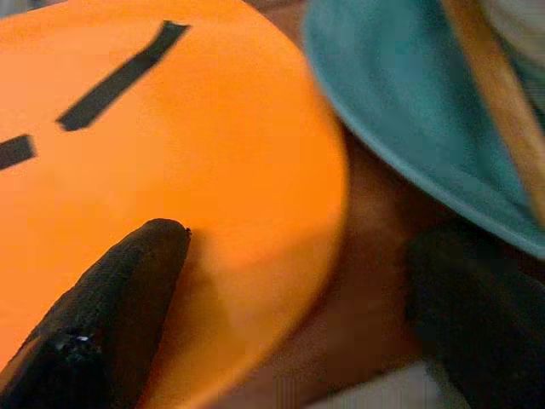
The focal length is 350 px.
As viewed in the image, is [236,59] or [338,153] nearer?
[338,153]

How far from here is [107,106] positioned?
154 millimetres

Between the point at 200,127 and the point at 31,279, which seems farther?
the point at 200,127

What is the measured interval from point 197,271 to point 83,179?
0.212 ft

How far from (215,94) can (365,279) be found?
0.10 meters

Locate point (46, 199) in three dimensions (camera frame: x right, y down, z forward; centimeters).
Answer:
(-8.2, -0.1, 12.5)

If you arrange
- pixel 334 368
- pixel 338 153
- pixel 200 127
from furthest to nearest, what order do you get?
1. pixel 200 127
2. pixel 338 153
3. pixel 334 368

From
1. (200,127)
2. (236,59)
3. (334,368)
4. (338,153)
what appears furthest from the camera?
(236,59)

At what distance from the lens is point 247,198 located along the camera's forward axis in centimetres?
11.8

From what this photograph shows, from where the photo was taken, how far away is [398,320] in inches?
3.66

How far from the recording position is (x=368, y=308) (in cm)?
9.5

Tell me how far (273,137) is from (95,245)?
73mm

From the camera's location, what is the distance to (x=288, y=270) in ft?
0.33

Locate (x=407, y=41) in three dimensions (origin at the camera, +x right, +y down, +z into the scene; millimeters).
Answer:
(56, -66, 140)

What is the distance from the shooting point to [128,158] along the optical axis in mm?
135

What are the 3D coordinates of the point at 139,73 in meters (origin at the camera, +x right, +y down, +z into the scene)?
(-0.064, -0.062, 0.166)

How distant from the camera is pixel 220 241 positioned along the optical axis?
0.350ft

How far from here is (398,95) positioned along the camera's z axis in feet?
0.41

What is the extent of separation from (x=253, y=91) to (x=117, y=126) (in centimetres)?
6.0

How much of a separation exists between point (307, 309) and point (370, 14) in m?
0.12

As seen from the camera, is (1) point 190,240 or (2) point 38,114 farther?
(2) point 38,114

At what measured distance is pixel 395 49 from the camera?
0.14 m

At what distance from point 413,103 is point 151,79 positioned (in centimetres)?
11.8
